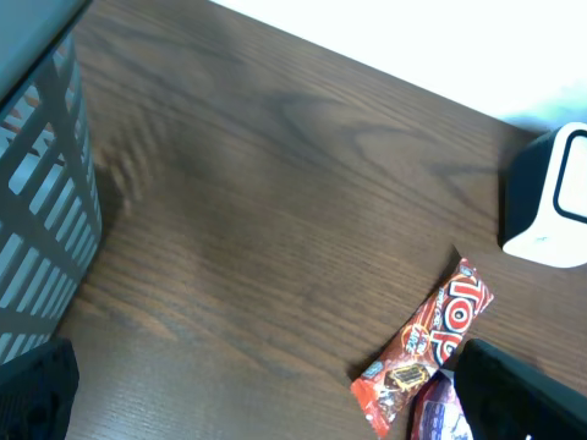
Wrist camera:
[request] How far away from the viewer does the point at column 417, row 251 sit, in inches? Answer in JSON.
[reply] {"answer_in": 15.9}
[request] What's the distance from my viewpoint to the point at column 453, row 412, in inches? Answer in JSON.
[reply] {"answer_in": 12.1}
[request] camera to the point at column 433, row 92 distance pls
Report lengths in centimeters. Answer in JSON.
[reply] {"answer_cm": 47.9}
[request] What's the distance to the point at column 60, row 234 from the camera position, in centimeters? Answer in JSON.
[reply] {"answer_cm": 19.6}
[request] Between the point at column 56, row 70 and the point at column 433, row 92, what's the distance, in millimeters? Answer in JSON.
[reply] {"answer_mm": 441}
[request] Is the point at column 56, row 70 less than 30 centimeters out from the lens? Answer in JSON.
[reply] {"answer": true}
